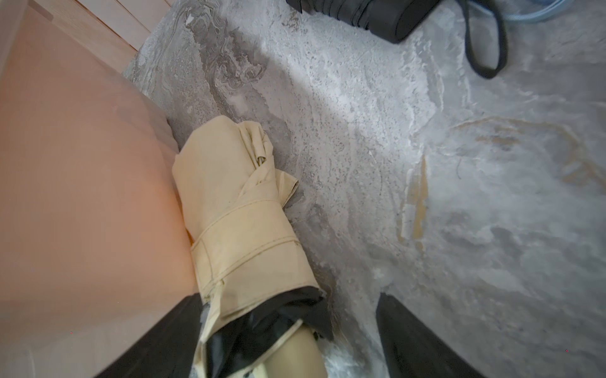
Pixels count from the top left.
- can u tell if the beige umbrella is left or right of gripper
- left
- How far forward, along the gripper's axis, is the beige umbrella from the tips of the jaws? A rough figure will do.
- 2 cm
